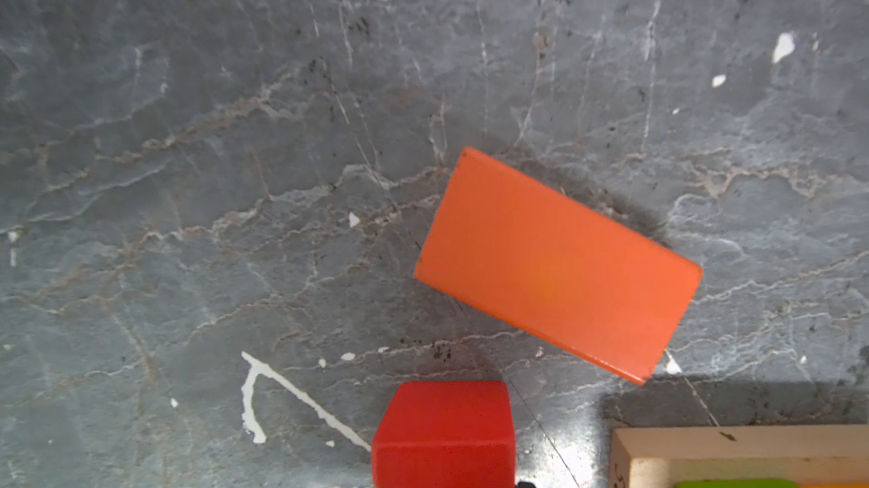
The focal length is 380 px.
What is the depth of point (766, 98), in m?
0.093
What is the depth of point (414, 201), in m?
0.096
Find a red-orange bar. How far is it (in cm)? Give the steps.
Pixel: (521, 253)
Opposite edges: (438, 210), (675, 328)
Apparent size = √((675 − 438)² + (328 − 210)²) = 265 px
Physical size ≈ 5.9 cm
Distance from the camera = focal length × physical size / apparent size = 380 × 5.9 / 265 = 8.5 cm
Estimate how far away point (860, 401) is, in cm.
10.8
